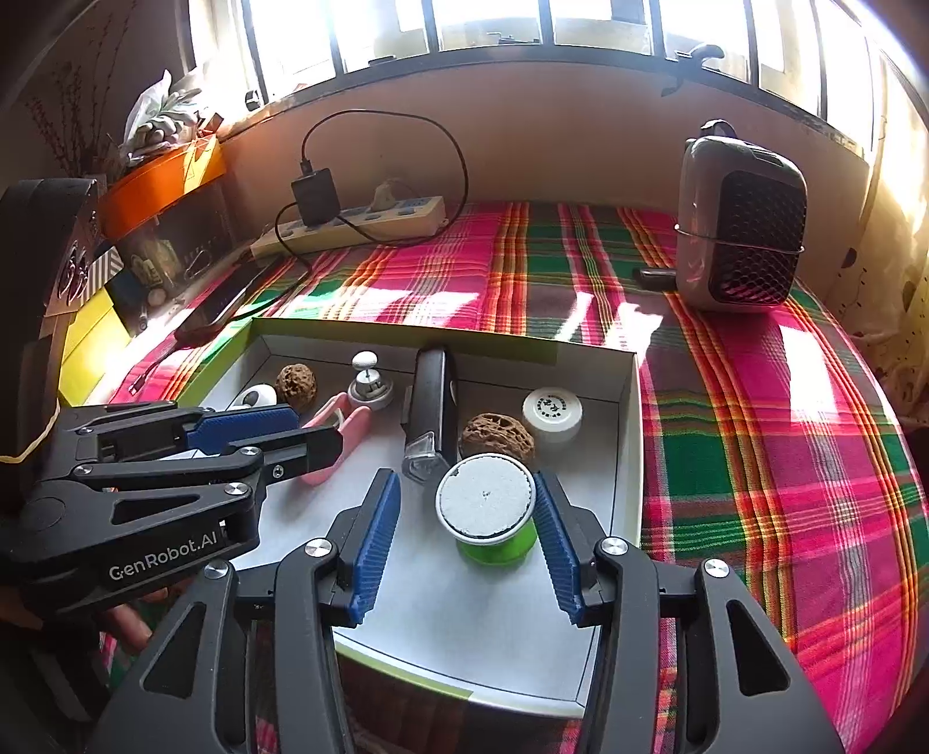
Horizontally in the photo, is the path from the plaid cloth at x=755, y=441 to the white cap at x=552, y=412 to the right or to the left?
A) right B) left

B

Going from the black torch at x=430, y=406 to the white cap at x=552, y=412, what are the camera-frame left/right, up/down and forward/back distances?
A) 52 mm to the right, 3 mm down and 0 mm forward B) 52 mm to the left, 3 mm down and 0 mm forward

A

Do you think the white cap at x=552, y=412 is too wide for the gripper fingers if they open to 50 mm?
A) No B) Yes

A

